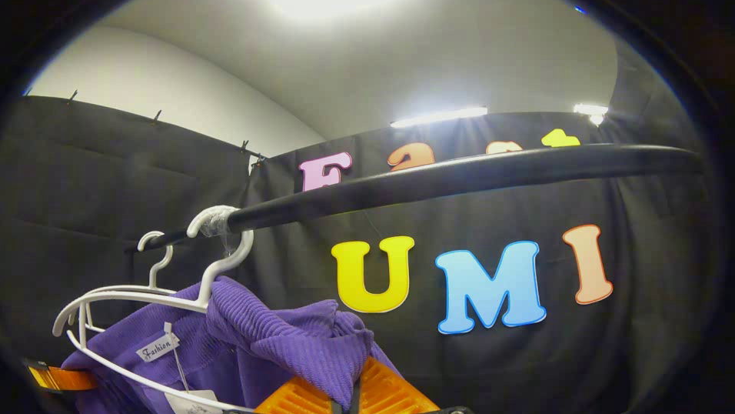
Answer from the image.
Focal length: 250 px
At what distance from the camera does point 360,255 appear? 918 mm or so.
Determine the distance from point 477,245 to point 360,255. Roughly 431 mm in a straight line.
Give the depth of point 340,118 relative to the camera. I'd say 2722 mm.
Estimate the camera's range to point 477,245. Depth: 763 mm.
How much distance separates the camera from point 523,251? Depth: 677 mm.
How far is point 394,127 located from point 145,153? Estimated: 1268 mm.
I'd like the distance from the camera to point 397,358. The camera is 639 mm from point 397,358.
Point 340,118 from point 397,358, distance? Best guess: 2741 mm.
